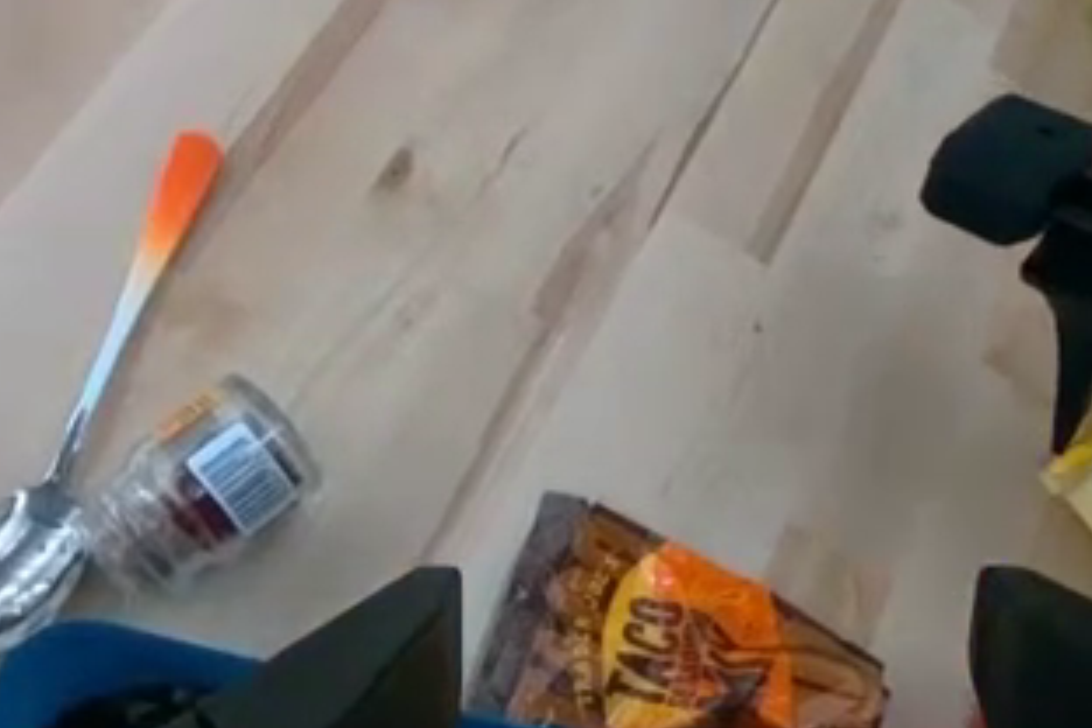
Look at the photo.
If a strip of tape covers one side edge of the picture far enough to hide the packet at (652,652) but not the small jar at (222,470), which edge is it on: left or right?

right

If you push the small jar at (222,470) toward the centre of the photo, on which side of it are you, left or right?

left

